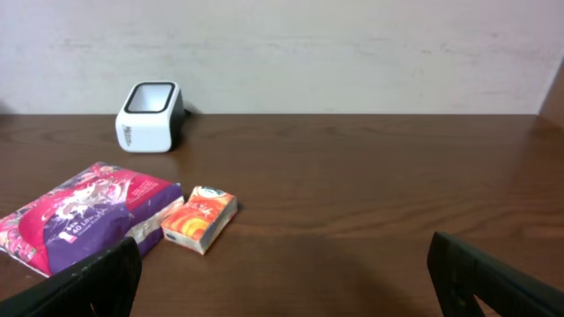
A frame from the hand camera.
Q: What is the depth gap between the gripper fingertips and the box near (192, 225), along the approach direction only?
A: Roughly 164 millimetres
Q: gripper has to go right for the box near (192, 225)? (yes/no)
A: No
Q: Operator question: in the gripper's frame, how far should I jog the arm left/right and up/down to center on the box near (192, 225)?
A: 90 millimetres left; 114 millimetres down
